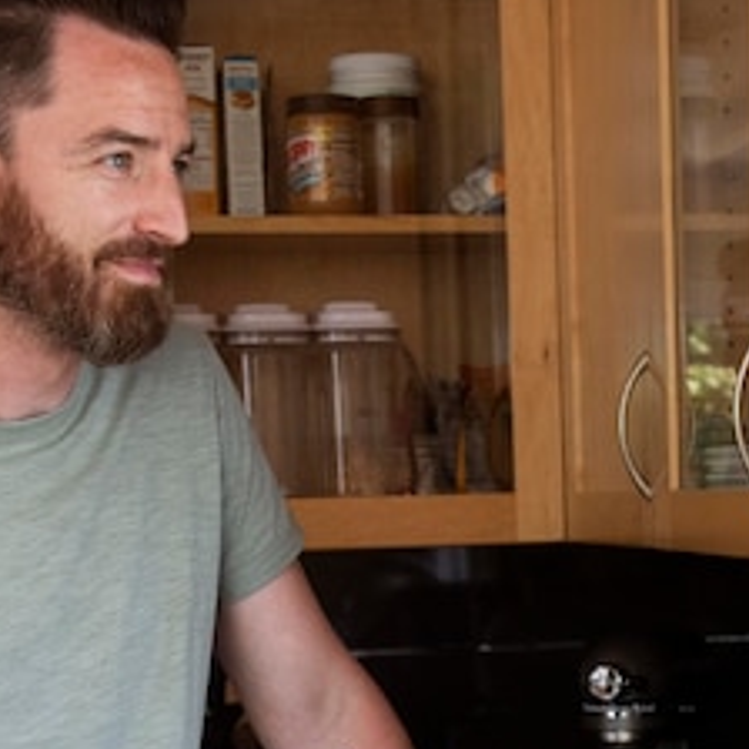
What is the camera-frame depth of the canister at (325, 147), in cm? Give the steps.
Edge pixels: (325, 93), (325, 214)
Actual size parallel to the image plane ~ 14.0 cm
Size in the image = 214 - 93 = 121 px
Focal length ~ 2020 px
Distance = focal length * actual size / size in the image = 2020 * 14.0 / 121 = 233.7 cm
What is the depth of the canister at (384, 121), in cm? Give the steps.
Edge pixels: (375, 50), (374, 213)
Actual size parallel to the image plane ~ 19.0 cm
Size in the image = sqrt((375 - 374)**2 + (213 - 50)**2) = 163 px
Distance = focal length * actual size / size in the image = 2020 * 19.0 / 163 = 235.5 cm
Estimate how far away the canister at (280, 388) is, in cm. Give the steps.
Edge pixels: (242, 305), (325, 493)
Actual size parallel to the image plane ~ 23.7 cm
Size in the image = sqrt((325 - 242)**2 + (493 - 305)**2) = 206 px
Distance = focal length * actual size / size in the image = 2020 * 23.7 / 206 = 232.4 cm
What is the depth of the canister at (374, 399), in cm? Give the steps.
Edge pixels: (363, 300), (372, 495)
Actual size parallel to the image plane ~ 22.7 cm
Size in the image = sqrt((372 - 363)**2 + (495 - 300)**2) = 195 px
Distance = focal length * actual size / size in the image = 2020 * 22.7 / 195 = 235.1 cm
